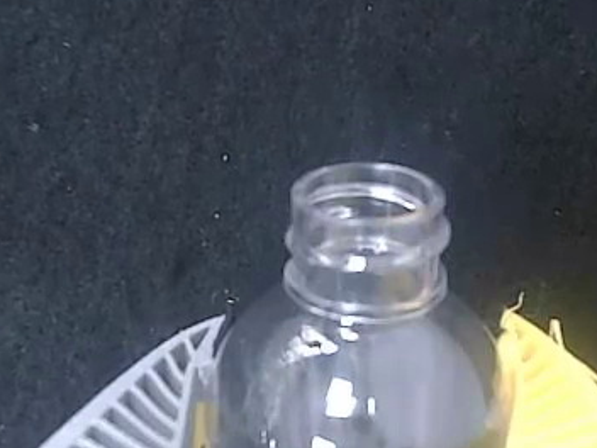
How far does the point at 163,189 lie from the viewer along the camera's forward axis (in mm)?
176

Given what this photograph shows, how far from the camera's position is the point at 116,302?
0.176 m

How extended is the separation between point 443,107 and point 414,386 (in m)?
0.088

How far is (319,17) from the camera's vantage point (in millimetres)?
176

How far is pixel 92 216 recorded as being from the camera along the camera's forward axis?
0.176 metres

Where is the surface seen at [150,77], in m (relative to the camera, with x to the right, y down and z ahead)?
(-0.033, -0.033, 0.177)

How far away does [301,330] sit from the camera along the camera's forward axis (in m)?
0.111

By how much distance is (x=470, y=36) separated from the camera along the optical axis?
17.6 cm

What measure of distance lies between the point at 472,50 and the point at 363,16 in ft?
0.085

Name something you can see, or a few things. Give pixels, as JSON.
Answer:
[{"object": "clear bottle", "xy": [365, 238]}]

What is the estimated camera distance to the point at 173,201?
0.176 m

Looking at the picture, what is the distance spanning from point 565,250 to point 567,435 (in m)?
0.082

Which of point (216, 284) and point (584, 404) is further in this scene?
point (216, 284)

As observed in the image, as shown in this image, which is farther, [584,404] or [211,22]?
[211,22]

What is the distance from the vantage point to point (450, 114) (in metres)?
0.175

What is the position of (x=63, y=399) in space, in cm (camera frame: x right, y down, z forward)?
(-5.2, 3.9, 17.6)
